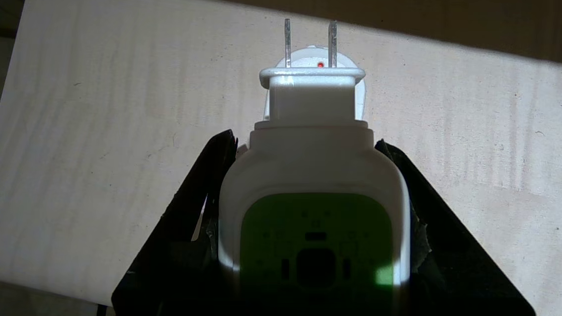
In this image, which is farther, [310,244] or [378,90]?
[378,90]

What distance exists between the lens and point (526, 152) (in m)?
0.195

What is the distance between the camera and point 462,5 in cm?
20.2

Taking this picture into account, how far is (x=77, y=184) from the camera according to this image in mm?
206

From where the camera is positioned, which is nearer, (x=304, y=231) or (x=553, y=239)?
(x=304, y=231)

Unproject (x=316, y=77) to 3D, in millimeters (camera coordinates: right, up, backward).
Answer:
(10, 23, -91)

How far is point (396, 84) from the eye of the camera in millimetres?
201

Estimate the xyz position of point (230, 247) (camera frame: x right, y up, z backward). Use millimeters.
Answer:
(-12, -22, -76)

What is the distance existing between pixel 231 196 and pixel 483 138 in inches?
7.15

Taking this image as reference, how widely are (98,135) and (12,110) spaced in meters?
0.064

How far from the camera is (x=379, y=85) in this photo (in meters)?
0.201

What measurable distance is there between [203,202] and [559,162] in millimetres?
219

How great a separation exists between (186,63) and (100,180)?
0.094m

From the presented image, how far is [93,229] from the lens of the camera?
20.6 cm

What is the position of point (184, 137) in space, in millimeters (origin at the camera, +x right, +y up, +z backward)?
(-62, 13, -204)

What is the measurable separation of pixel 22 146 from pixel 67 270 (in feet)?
0.287

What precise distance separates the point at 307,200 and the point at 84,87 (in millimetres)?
198

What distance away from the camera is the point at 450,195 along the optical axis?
19.6 centimetres

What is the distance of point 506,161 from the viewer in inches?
7.70

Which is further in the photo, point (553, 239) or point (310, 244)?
point (553, 239)

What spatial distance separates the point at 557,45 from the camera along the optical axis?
199mm
